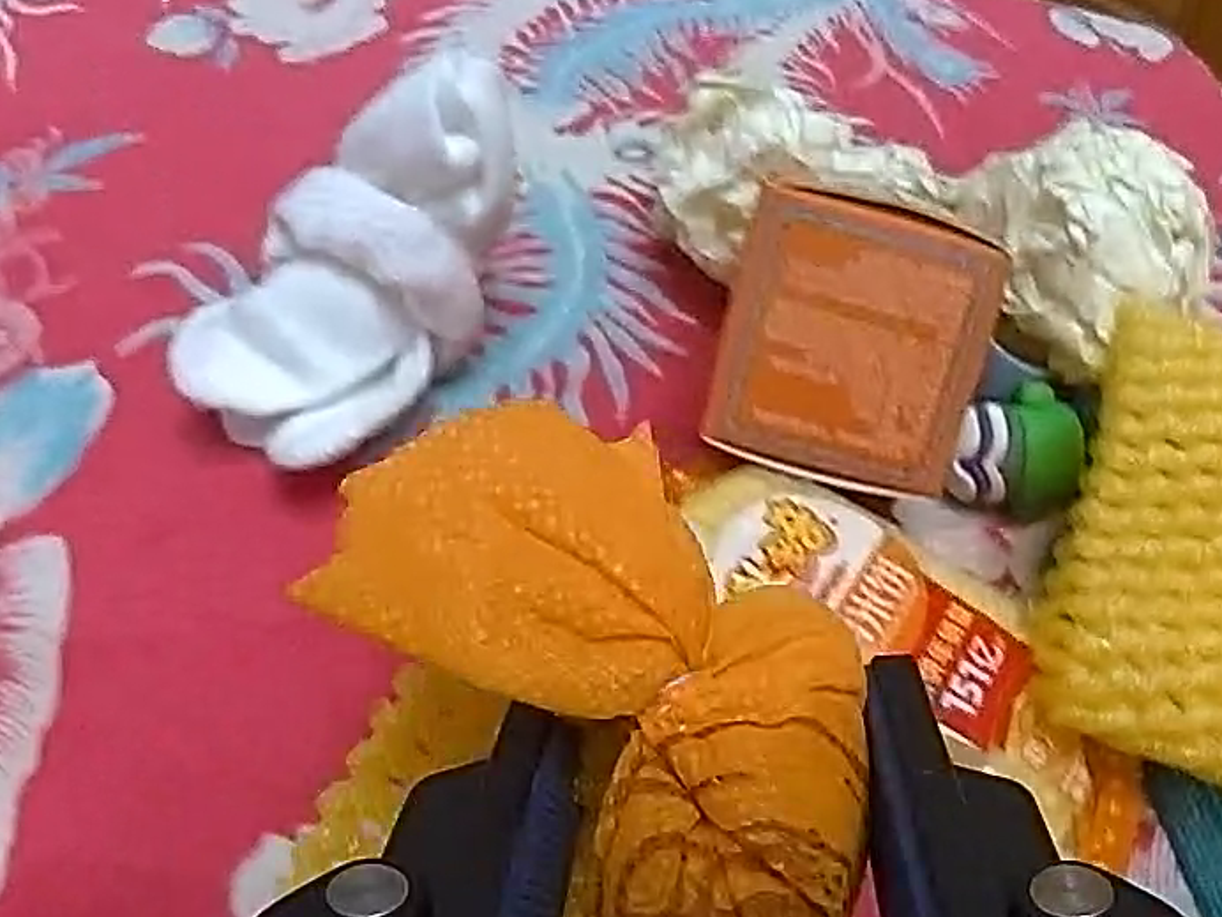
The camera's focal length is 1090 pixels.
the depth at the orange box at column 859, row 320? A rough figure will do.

0.19 meters

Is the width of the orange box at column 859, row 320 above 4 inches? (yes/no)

no

